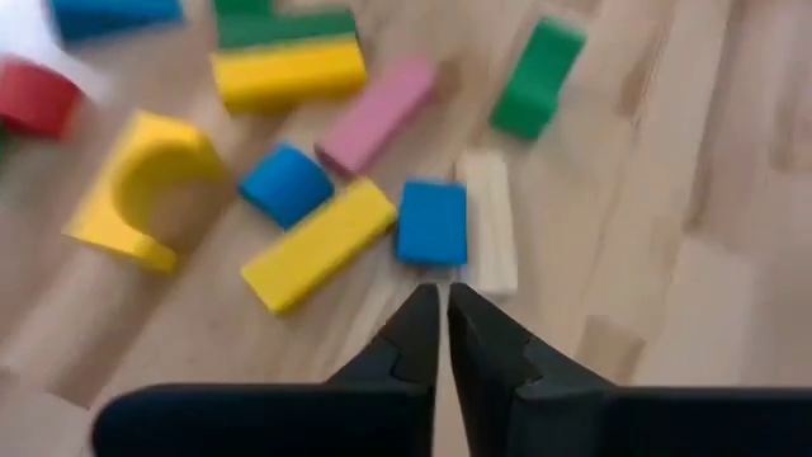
**Which one, the red block located at (41,95) or the blue block located at (286,185), is not the leftmost of the two?**
the blue block

**Which side of the red block located at (41,95), right or left as the camera sees it, would you poke so that it slides closer to the blue block located at (286,185)?**
left

